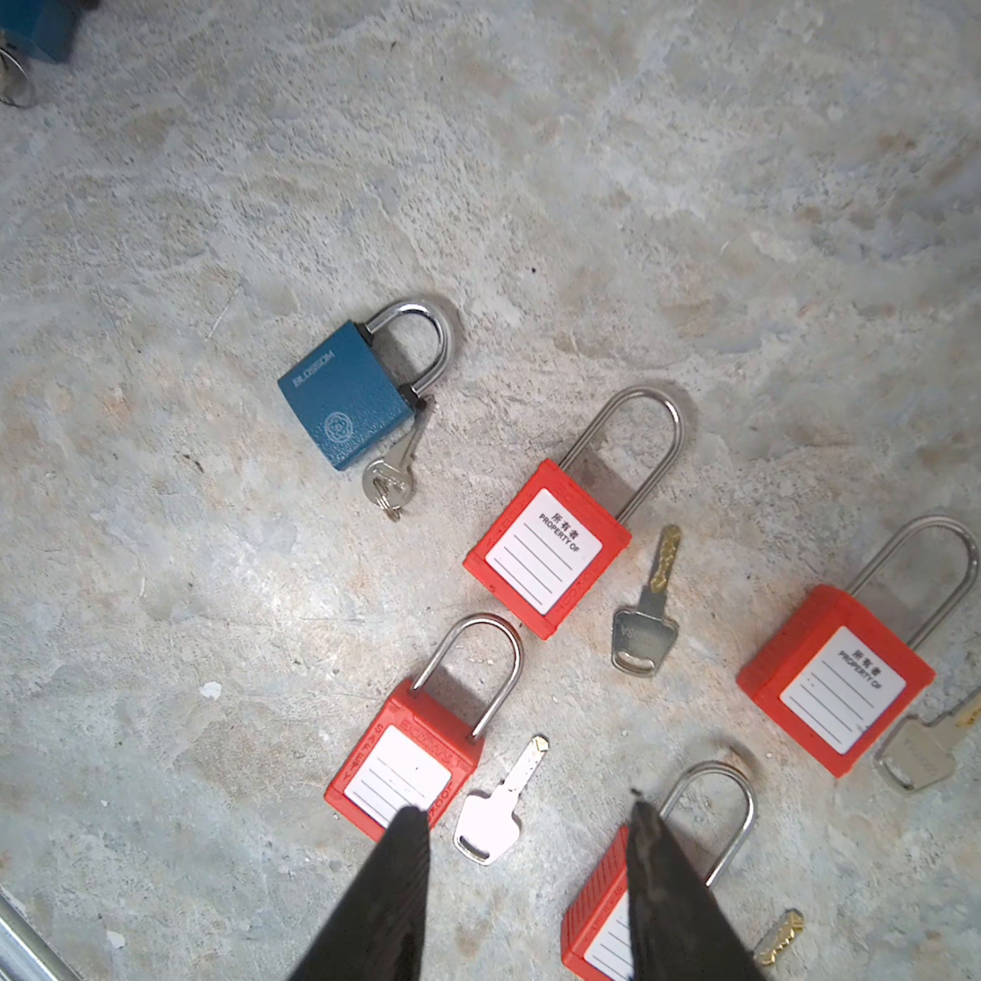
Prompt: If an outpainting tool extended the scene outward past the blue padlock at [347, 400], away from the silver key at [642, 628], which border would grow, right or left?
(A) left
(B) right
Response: A

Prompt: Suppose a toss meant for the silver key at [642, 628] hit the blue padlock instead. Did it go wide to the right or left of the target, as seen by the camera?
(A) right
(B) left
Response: B

